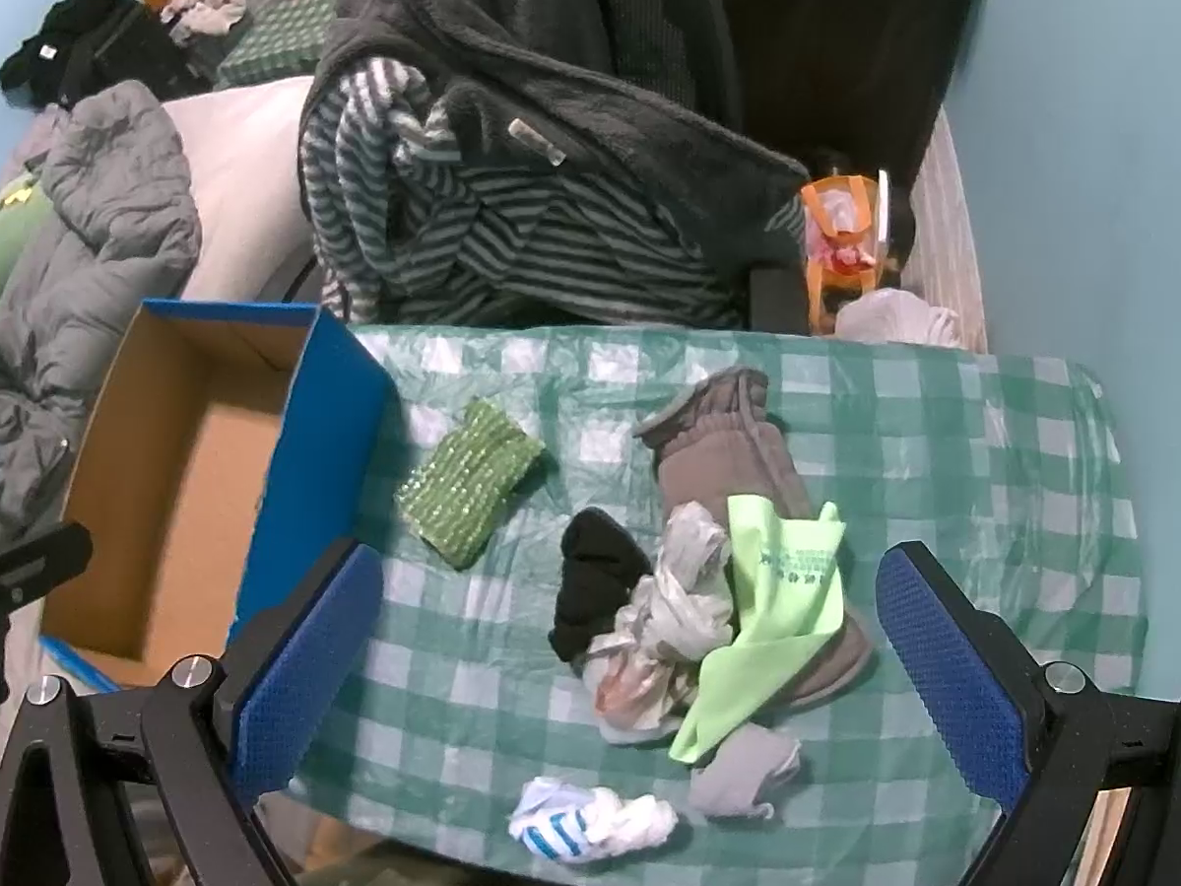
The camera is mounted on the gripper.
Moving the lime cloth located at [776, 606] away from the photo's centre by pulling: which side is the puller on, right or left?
Right.
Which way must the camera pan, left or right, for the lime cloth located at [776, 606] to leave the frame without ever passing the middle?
Left.
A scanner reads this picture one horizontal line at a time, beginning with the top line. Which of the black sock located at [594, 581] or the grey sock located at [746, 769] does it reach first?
The black sock.
